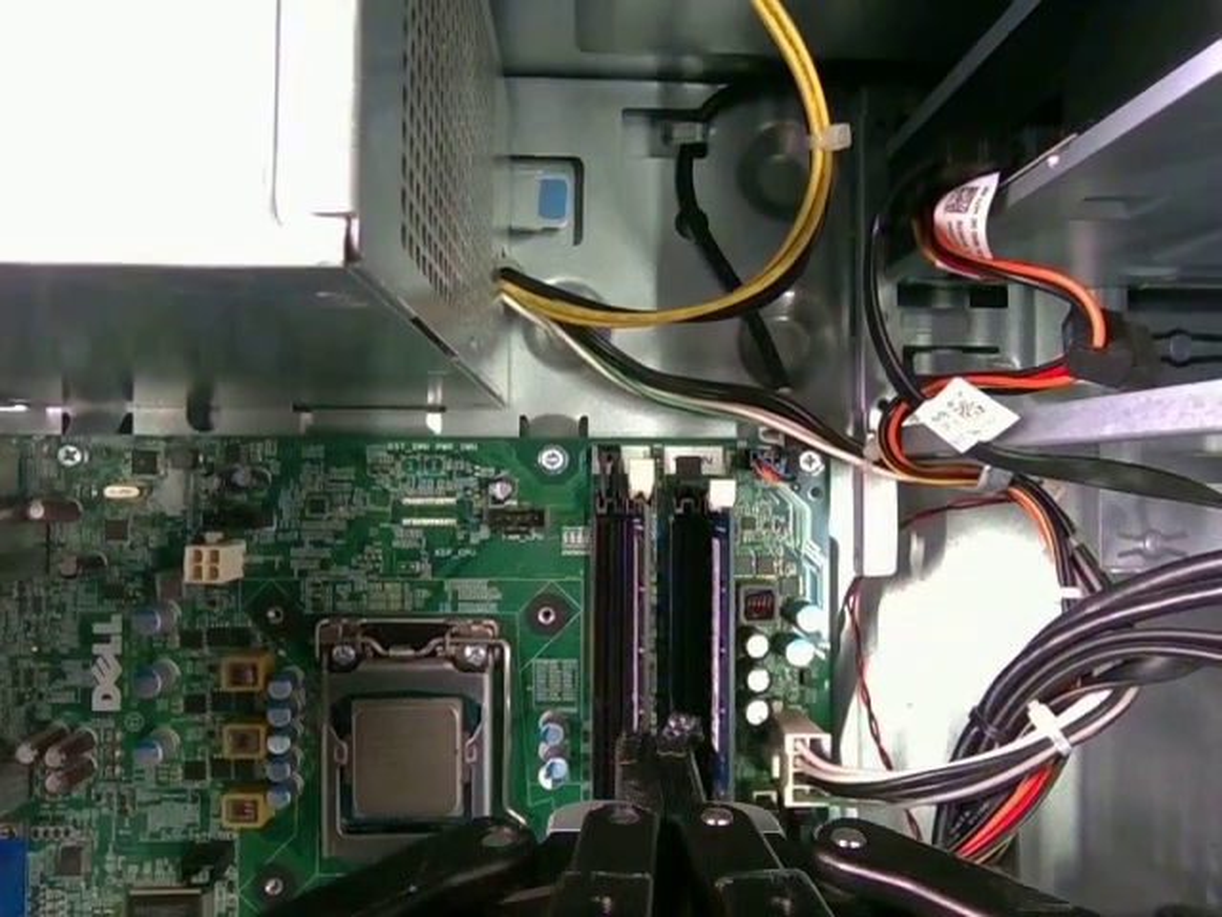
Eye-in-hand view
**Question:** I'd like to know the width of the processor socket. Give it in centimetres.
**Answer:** 3.0 centimetres.

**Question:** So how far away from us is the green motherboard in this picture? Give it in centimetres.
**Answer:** 21.1 centimetres.

